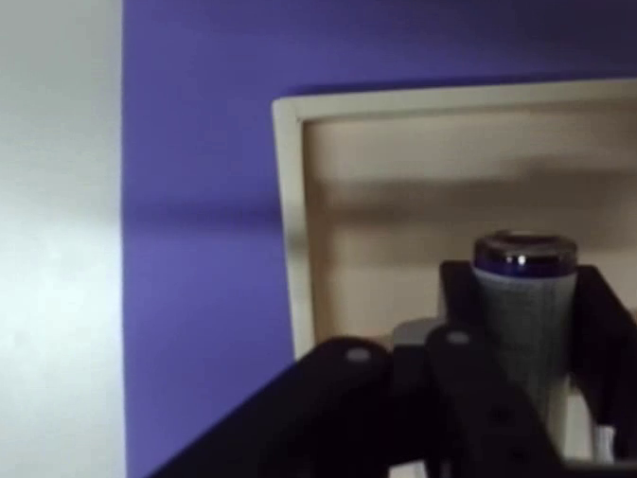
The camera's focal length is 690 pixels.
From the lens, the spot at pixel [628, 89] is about 9.3 inches away.
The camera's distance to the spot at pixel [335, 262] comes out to 9.2 inches.
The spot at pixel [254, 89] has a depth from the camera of 9.1 inches.
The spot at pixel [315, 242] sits 9.2 inches from the camera.
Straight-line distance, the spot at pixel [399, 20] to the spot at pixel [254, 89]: 2.1 inches.
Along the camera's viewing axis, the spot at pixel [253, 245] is 9.4 inches out.
